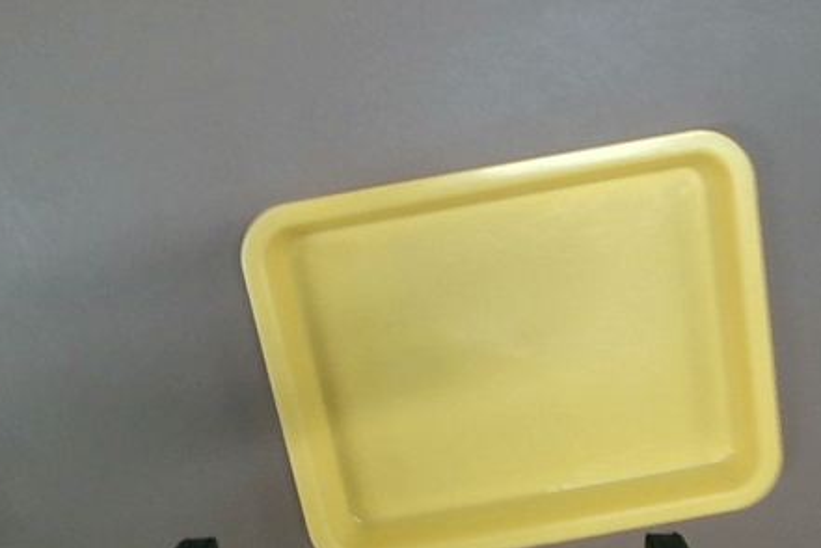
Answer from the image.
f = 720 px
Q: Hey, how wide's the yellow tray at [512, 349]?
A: 33.2 cm, roughly.
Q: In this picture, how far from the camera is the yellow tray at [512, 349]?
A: Approximately 50.5 cm.
